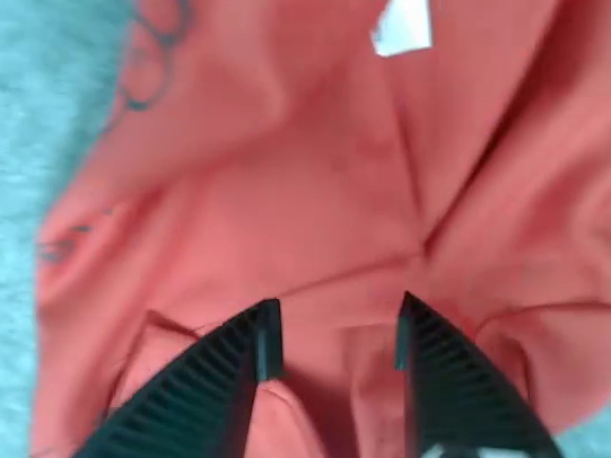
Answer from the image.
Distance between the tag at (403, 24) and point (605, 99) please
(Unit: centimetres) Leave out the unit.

6.1

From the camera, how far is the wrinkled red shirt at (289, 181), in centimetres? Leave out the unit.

16.0

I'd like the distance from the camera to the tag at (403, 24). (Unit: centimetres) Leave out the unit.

14.2

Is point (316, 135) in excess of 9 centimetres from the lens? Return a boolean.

true

